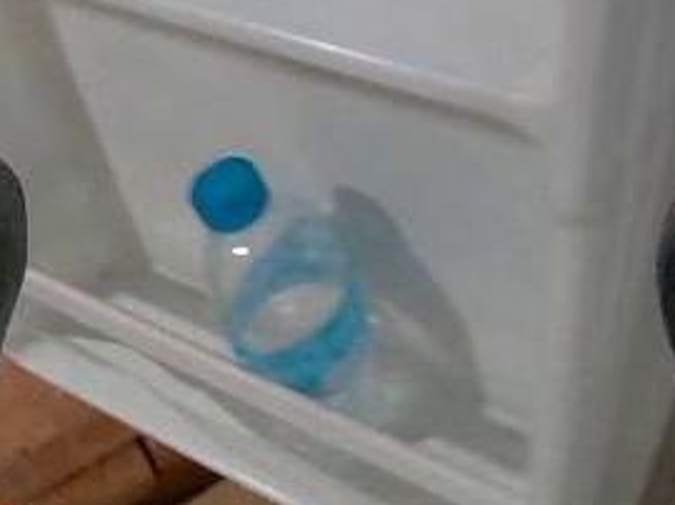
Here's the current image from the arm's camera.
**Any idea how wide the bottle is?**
Something like 0.061 m.

